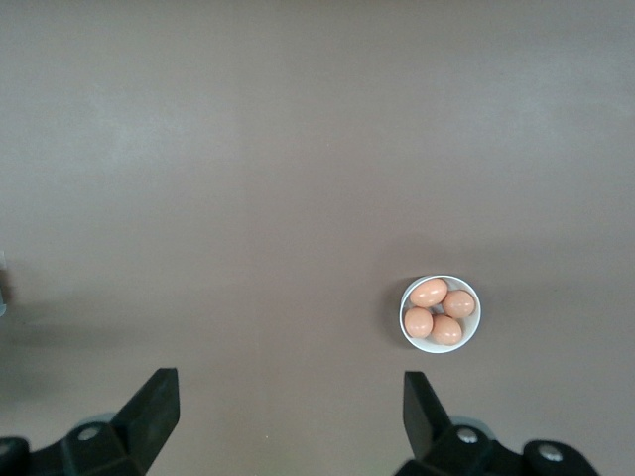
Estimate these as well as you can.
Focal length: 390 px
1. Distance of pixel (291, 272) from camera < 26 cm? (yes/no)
no
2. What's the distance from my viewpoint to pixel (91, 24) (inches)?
20.8 in
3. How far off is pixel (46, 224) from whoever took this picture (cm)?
57.4 cm
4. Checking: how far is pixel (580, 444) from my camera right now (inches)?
25.3 in
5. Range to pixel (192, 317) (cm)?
60.1 cm
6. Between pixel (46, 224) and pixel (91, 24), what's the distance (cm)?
29.7 cm
